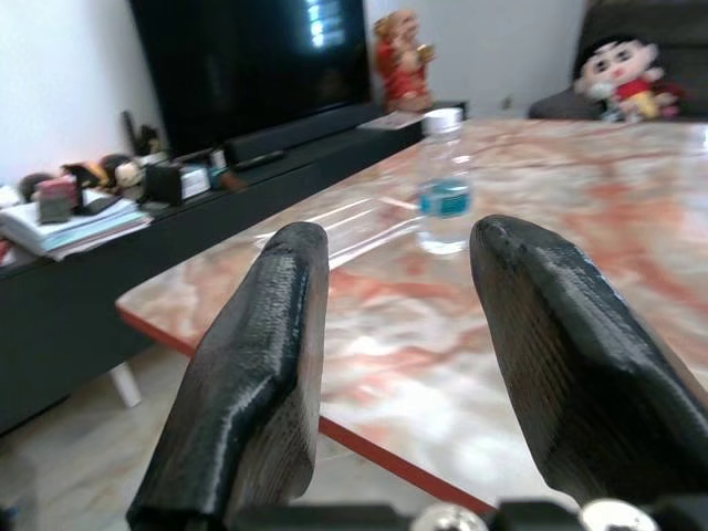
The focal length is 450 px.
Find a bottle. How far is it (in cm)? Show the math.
Pixel: (444, 166)
Edge pixels: (445, 108), (445, 253)
Apparent size = 253 - 108 = 145 px
True size ≈ 14.0 cm
Distance = focal length × true size / apparent size = 450 × 14.0 / 145 = 43.4 cm
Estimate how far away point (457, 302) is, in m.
0.38
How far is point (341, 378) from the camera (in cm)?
31.6
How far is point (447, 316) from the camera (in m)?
0.36
